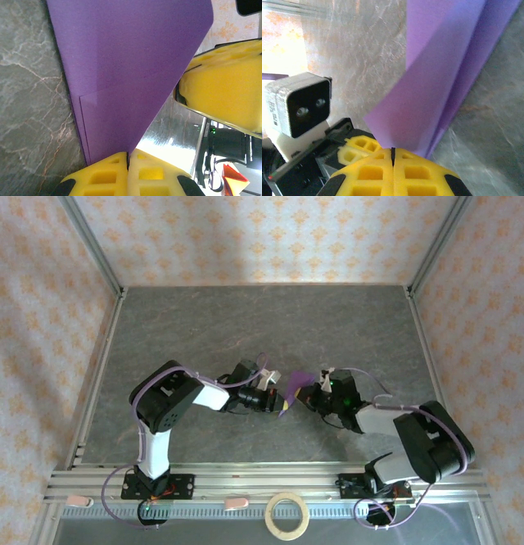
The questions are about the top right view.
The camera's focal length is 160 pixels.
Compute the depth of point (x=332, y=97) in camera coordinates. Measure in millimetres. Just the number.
353
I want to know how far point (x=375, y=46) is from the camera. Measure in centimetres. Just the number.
17.3
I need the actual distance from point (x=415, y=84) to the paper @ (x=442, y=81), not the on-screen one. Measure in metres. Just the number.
0.024
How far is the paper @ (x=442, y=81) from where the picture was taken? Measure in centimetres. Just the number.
10.3
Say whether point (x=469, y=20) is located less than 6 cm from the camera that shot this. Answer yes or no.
No.
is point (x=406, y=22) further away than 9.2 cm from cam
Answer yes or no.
Yes.
